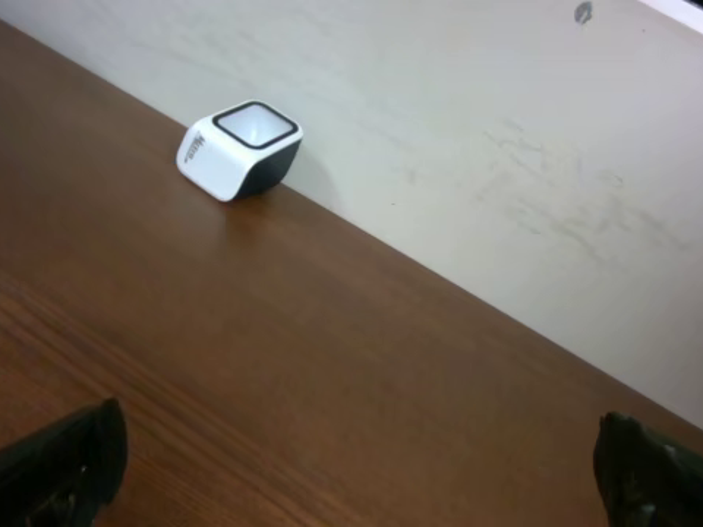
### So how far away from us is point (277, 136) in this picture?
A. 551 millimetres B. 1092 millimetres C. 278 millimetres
A

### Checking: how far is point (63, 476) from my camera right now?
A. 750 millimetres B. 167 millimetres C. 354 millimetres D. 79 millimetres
D

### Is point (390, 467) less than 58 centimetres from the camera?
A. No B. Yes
B

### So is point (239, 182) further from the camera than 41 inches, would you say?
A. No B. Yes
A

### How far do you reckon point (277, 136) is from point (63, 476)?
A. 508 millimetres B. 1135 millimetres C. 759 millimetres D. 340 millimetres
A

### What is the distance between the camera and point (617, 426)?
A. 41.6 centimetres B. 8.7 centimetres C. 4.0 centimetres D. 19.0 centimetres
B

